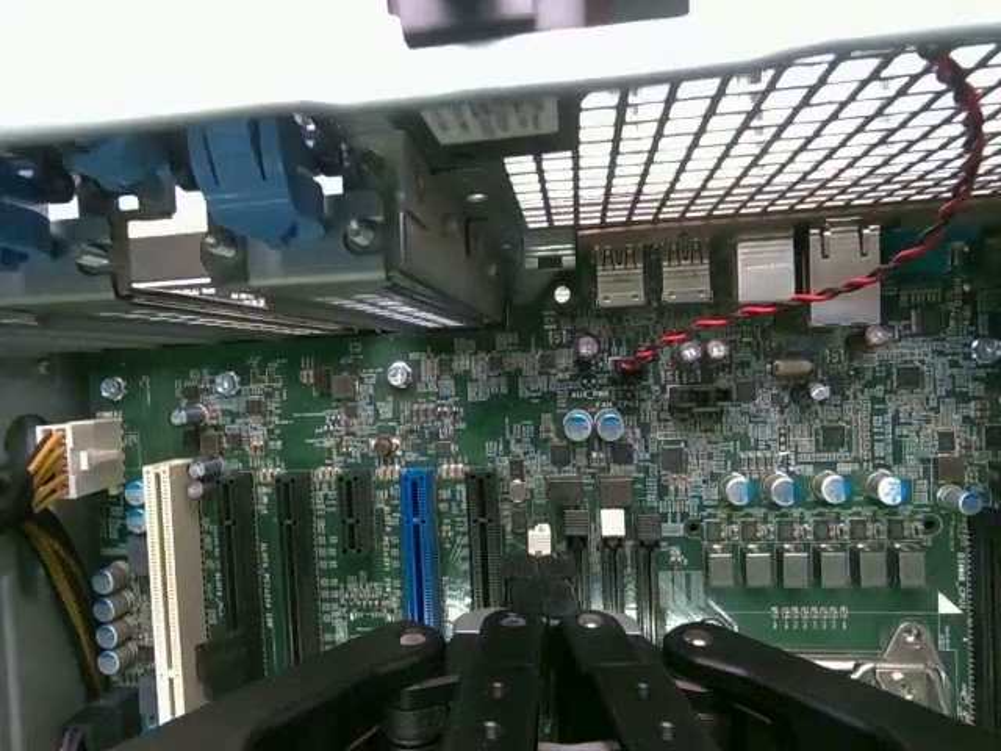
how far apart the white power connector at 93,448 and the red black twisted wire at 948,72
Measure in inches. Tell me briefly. Close to 9.0 in.
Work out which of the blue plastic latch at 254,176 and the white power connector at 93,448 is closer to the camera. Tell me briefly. Should be the blue plastic latch.
